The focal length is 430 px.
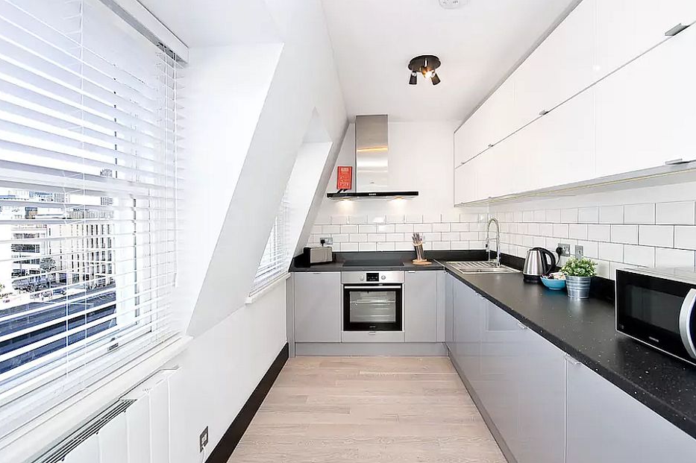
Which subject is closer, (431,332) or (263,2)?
(263,2)

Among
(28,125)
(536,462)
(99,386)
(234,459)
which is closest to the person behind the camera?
(28,125)

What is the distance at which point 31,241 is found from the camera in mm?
1034

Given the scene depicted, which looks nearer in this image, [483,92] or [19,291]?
[19,291]

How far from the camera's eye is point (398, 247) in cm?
469

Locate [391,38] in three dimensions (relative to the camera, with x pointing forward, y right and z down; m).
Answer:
(2.51, 0.25, -1.13)

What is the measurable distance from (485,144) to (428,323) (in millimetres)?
1765

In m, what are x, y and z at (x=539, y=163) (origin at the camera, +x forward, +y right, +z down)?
(2.34, 1.05, -0.37)

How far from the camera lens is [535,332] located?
6.06 feet

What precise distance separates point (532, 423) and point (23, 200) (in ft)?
6.64

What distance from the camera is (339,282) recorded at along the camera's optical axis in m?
4.11

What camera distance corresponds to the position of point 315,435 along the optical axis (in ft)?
8.66

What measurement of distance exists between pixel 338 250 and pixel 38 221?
3702mm

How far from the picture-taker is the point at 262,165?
1881 mm

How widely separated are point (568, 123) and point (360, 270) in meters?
2.46

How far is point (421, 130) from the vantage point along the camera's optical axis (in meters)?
4.64

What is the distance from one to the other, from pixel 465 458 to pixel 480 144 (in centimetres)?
236

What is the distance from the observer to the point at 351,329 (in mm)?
4132

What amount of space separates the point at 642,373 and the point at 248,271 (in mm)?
1795

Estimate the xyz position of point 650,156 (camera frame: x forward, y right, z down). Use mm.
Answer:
(1438, 1028, -256)

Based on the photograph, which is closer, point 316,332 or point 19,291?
point 19,291

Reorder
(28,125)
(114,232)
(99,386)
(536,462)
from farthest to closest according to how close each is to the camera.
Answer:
1. (536,462)
2. (114,232)
3. (99,386)
4. (28,125)

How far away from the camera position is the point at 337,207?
4708 mm
